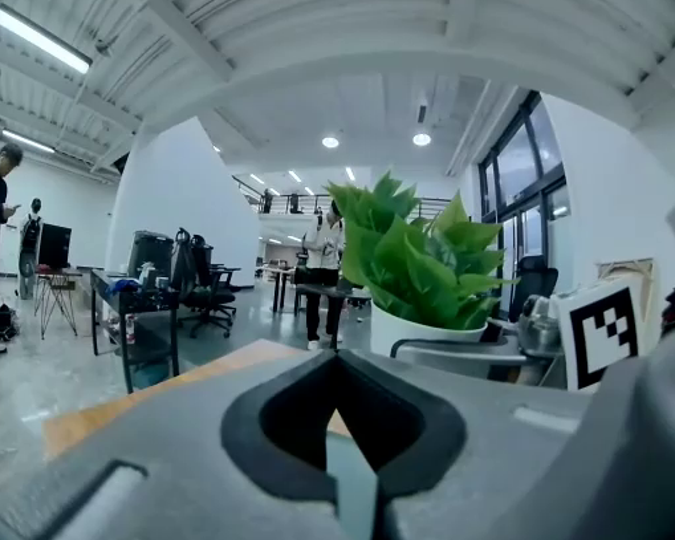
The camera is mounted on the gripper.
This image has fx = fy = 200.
Relative to the camera, is the surface at x=476, y=130 farther off than the surface at x=196, y=332? Return a boolean.
Answer:
true
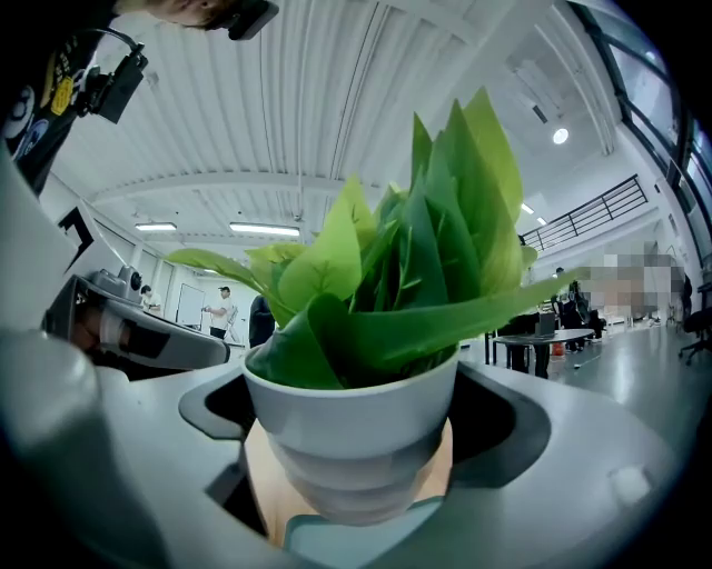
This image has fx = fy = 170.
Relative to the camera, is the surface at x=278, y=212 farther off than the surface at x=348, y=159? Return a boolean.
Answer:
true
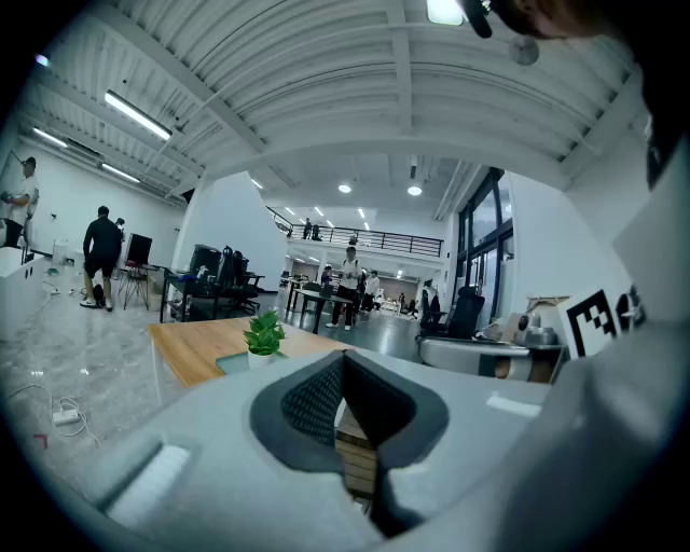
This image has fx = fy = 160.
Relative to the camera, is the surface at x=194, y=291 farther off than the flower at x=264, y=335? Return a boolean.
Answer:
true
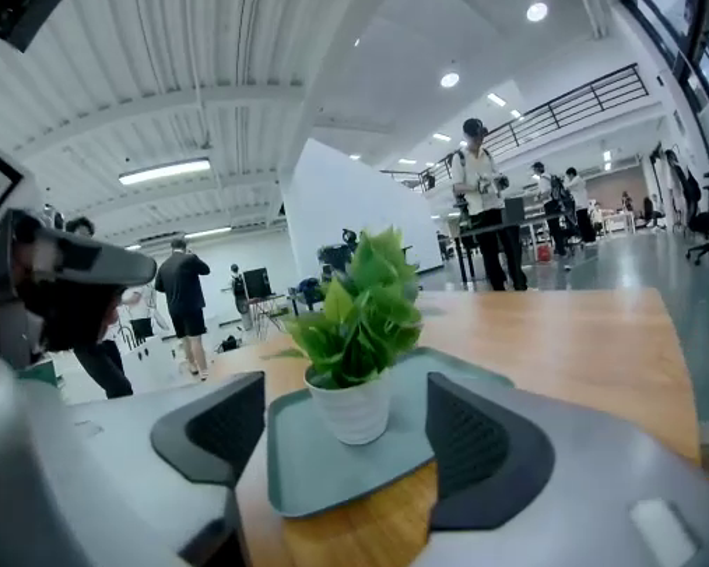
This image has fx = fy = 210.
Relative to the camera, is the surface at x=334, y=210 farther off than the white pot at x=355, y=407? Return a boolean.
Answer:
true
